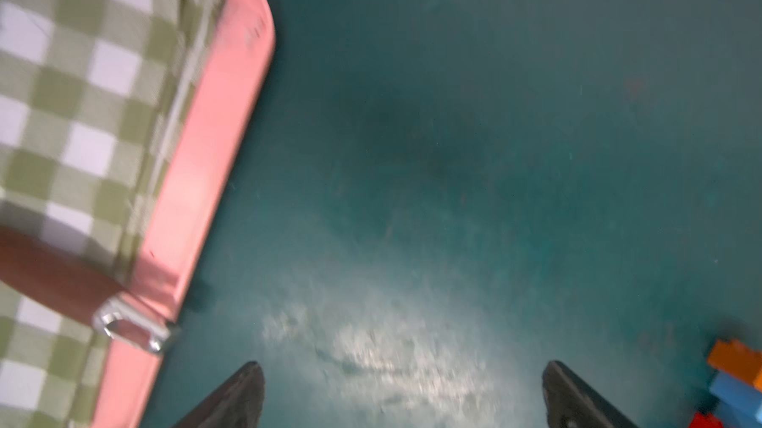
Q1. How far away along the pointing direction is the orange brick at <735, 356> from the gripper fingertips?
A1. That'd be 9.3 centimetres.

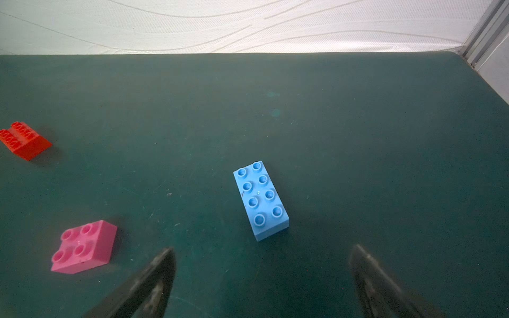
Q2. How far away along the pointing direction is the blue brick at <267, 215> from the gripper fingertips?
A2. That'd be 5.5 centimetres.

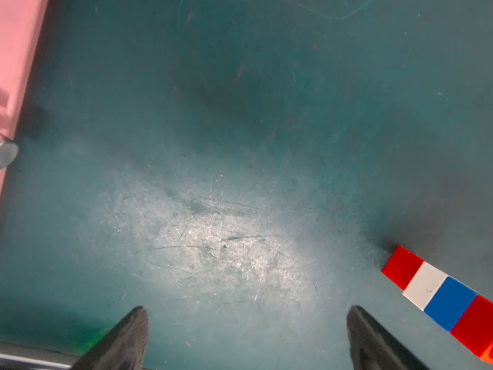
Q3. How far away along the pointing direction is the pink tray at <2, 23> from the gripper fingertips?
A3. That'd be 8.5 centimetres.

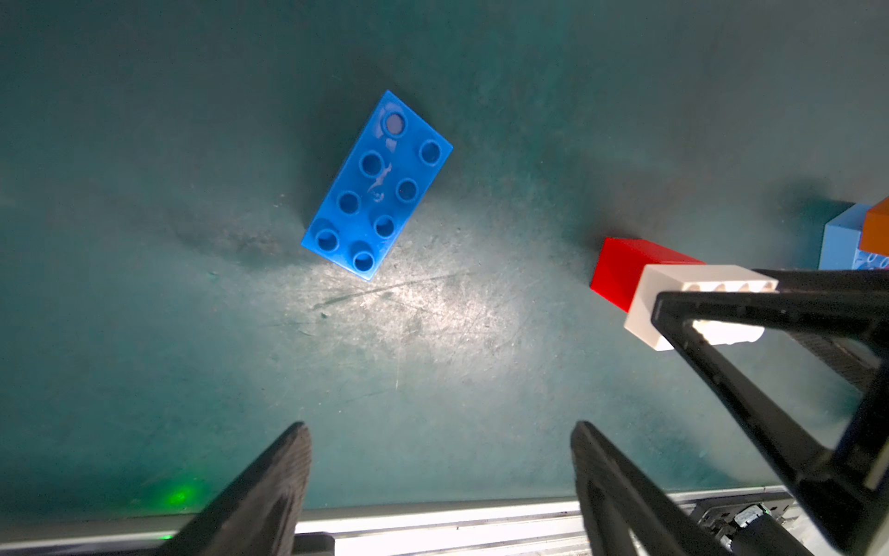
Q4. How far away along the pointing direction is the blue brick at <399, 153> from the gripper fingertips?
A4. That'd be 6.1 centimetres.

